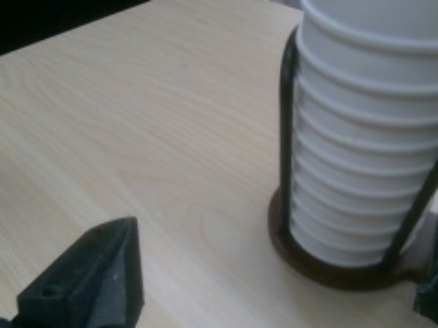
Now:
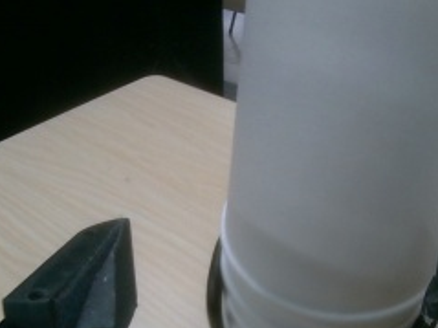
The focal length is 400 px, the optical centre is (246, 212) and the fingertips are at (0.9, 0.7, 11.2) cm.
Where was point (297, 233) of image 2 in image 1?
out of view
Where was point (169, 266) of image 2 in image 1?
[226, 133]
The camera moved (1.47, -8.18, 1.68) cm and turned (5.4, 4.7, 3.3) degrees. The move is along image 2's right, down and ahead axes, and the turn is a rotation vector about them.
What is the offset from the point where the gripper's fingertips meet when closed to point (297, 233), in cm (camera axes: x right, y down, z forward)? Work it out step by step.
In image 1: out of view, so can't triangulate
Estimated depth ≈ 12.8 cm
Right of the camera = (x − centre x) × depth / focal length = (297 − 246) × 12.8 / 400 = 1.6 cm
Down from the camera = (y − centre y) × depth / focal length = (233 − 212) × 12.8 / 400 = 0.7 cm
From the fingertips = (right, down, depth) − fingertips = (1.6, 0.7, 12.8) − (0.9, 0.7, 11.2) = (0.7, 0.0, 1.6) cm
Between the fingers? maybe
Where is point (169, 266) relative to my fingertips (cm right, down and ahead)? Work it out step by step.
In image 1: (226, 133)
Lens distortion: small
Corrected for the turn = (226, 133) rotated by (-5.4, -4.7, -3.3) degrees = (190, 173)
Disparity in y = 173 − 266 = -93 px
Pixels from centre = 173 − 212 = -39 px
Depth = (focal length × move down − pixels from centre × move ahead) / disparity = (400 × (-8.18) − (-39) × 1.68) / (-93) = (-3272 − (-65.52)) / (-93) = -3206.48 / (-93) = 34.5 cm
Right of the camera = (x − centre x) × depth / focal length = (169 − 246) × 34.5 / 400 = -6.6 cm
Down from the camera = (y − centre y) × depth / focal length = (266 − 212) × 34.5 / 400 = 4.7 cm
From the fingertips = (right, down, depth) − fingertips = (-6.6, 4.7, 34.5) − (0.9, 0.7, 11.2) = (-7.5, 4.0, 23.3) cm
Between the fingers? no
